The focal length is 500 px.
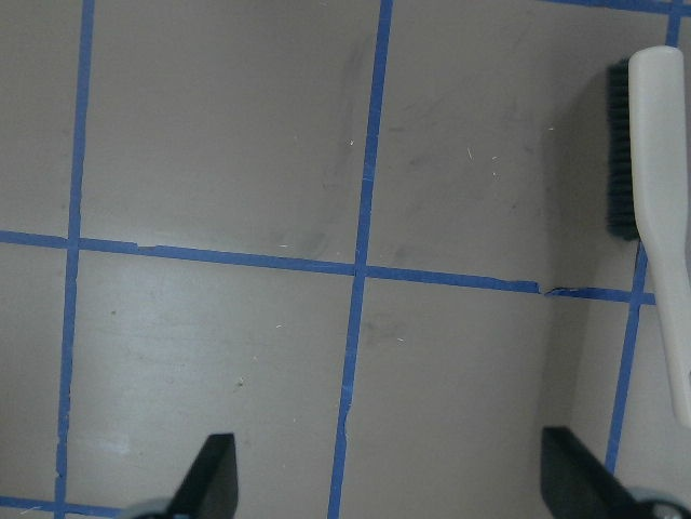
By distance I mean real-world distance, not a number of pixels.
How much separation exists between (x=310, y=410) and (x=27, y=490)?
0.27 m

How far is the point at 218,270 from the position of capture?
0.43m

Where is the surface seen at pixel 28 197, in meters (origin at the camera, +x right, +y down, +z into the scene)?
(-0.268, -0.054, 0.421)

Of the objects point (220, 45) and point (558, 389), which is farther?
point (558, 389)

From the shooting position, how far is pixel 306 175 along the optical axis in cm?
41.9

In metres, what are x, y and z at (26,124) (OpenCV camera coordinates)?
(-0.266, -0.113, 0.415)

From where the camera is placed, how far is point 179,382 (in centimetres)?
43.6

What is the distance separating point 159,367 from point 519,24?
1.367 ft

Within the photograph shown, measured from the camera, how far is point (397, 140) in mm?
416

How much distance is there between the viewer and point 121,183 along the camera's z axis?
0.42 meters

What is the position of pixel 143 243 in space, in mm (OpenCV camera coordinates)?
(-173, -15, 424)

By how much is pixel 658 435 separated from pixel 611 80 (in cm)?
30.9

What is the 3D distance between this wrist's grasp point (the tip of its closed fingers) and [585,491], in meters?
0.06

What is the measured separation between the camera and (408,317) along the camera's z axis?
0.43 metres

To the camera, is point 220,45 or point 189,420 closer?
point 220,45

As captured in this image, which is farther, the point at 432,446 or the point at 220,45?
the point at 432,446

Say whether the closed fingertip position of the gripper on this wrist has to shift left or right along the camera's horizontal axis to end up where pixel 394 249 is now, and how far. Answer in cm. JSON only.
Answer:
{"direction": "right", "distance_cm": 2.8}

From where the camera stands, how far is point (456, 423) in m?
0.44

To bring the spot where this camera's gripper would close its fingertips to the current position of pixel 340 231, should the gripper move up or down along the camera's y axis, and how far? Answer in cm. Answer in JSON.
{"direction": "up", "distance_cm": 8.3}

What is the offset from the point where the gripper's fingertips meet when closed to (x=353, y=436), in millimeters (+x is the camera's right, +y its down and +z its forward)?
(-6, 96, 280)

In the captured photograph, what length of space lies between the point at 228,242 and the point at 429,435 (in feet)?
0.79

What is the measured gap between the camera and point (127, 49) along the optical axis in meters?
0.41

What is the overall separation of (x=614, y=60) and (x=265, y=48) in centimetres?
28.6

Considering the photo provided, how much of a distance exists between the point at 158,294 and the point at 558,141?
0.36 metres

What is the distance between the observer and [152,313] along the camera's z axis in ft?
1.41
